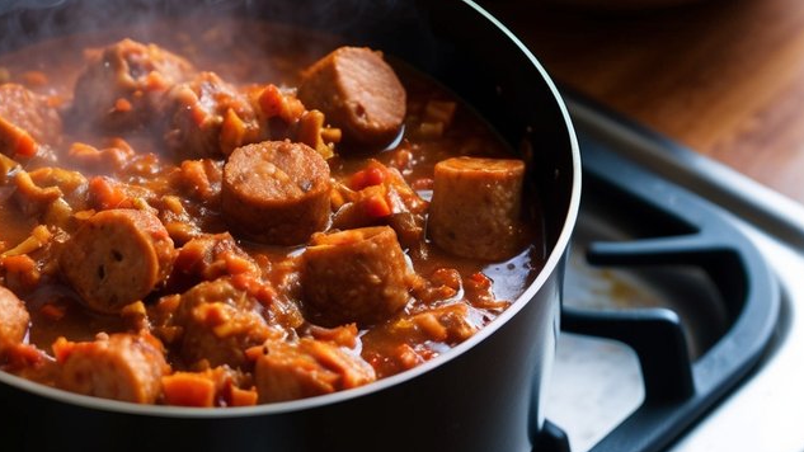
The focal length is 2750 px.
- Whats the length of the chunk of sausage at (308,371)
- Maybe 2.8cm.
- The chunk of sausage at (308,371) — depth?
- Around 63.3cm.
